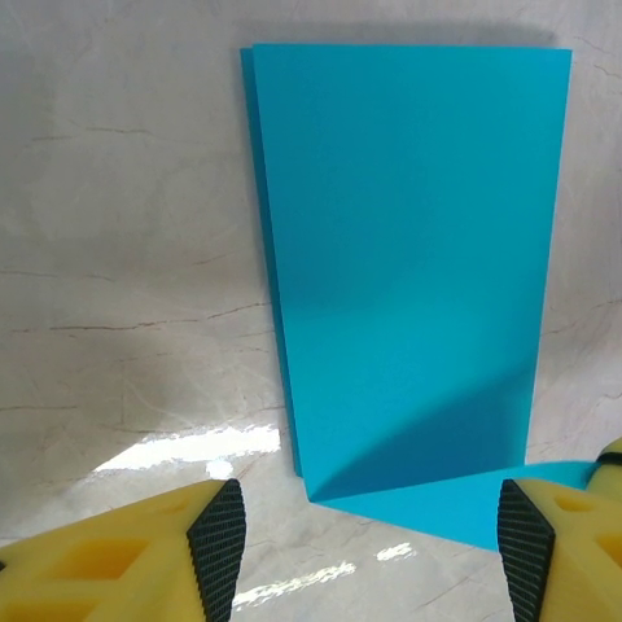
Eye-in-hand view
1. Give me the range from the camera to the teal sheet. (in centimetres) A rough figure will do.
Maybe 12 cm.
2. I'd like the real length of the teal sheet, please. (in centimetres) A rough figure will do.
It comes to about 13 cm.
